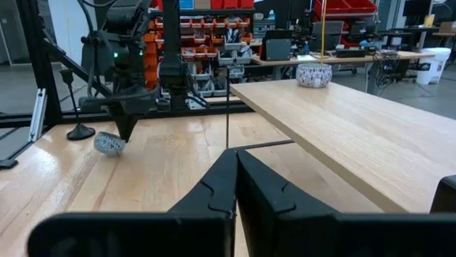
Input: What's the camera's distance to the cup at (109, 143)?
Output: Around 0.551 meters.
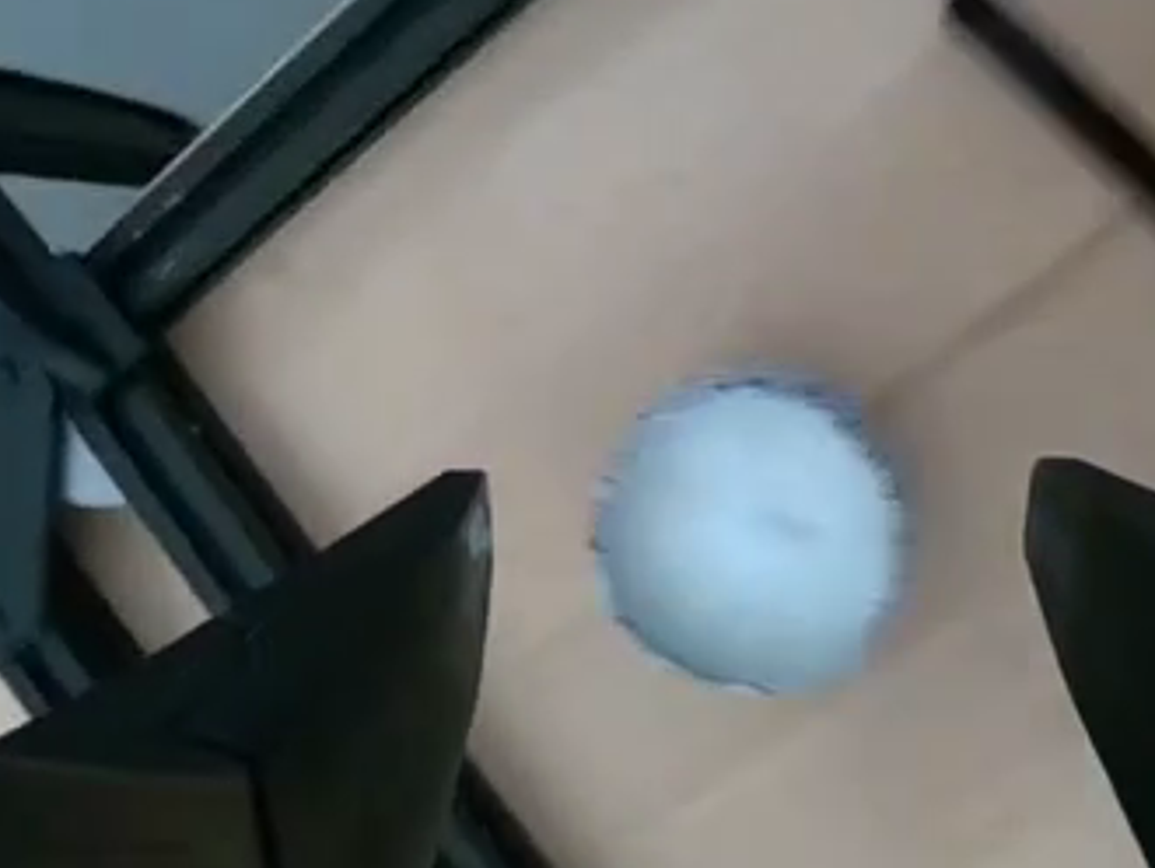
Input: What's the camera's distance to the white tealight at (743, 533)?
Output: Around 0.209 meters.
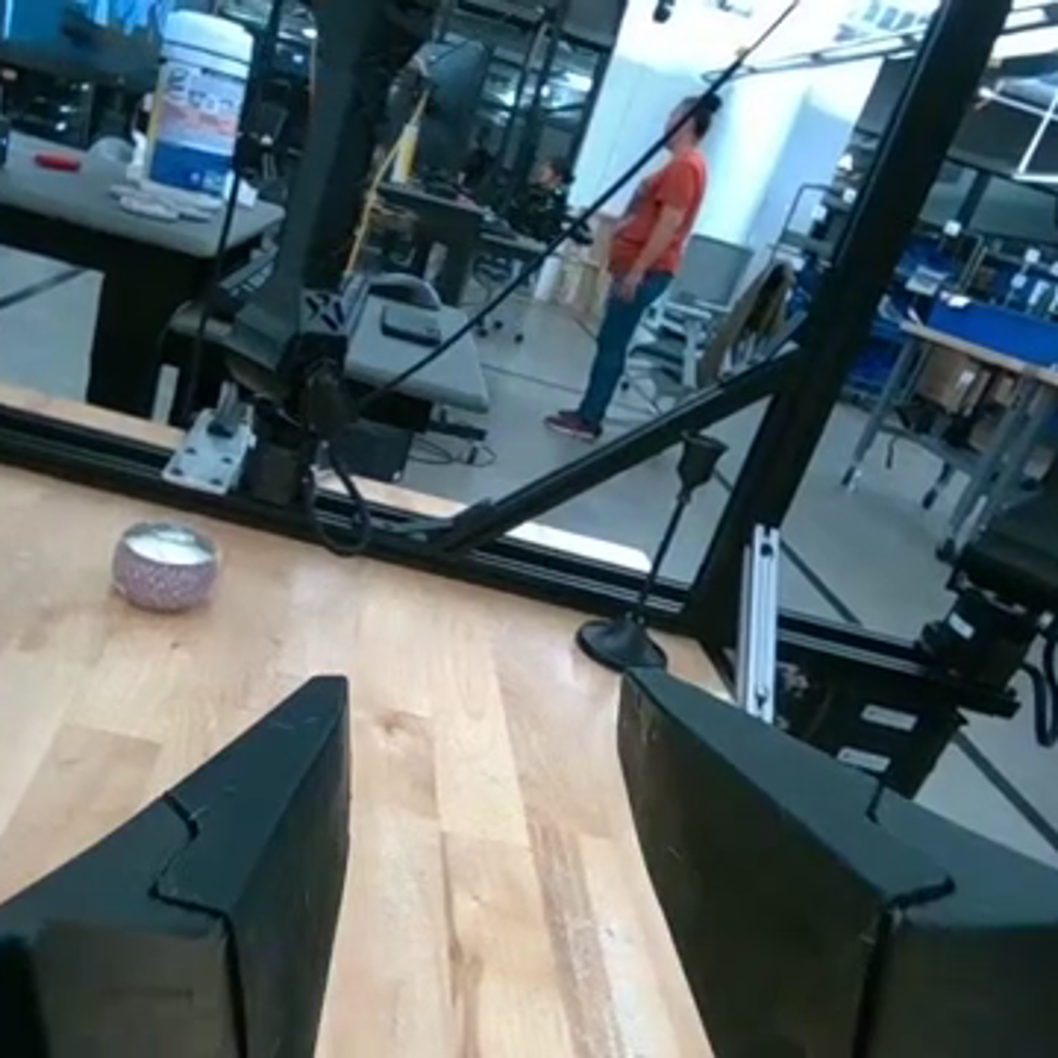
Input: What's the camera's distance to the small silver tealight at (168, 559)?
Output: Around 0.562 meters.
